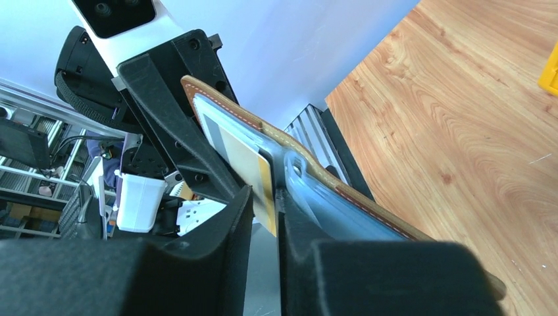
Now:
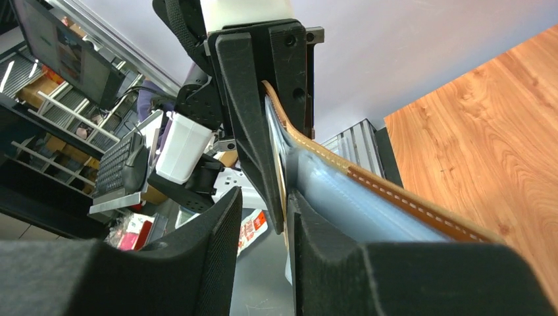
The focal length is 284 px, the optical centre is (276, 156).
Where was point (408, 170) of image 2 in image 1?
[357, 144]
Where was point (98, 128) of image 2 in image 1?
[61, 181]
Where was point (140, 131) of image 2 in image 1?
[87, 182]
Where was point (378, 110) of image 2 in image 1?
[318, 92]
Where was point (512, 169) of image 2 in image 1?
[441, 119]
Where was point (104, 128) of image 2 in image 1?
[68, 179]
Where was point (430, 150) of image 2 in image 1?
[371, 120]
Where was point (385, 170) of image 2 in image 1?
[338, 149]
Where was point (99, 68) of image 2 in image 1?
[15, 133]
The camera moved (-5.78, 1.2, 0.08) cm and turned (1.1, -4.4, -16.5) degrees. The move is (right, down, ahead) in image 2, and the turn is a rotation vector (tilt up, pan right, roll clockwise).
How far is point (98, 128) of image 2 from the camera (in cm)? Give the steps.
In image 1: (61, 181)
Lens distortion: small
Corrected for the turn = (61, 181) rotated by (-1.1, 4.4, 16.5) degrees = (94, 129)
Disparity in x = 94 − 98 = -4 px, too small to triangulate
Depth by eye ≈ 380.4 cm
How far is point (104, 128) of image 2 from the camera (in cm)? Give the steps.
In image 1: (68, 179)
Lens distortion: small
Corrected for the turn = (68, 179) rotated by (-1.1, 4.4, 16.5) degrees = (101, 129)
Disparity in x = 101 − 104 = -3 px, too small to triangulate
Depth by eye ≈ 393.6 cm
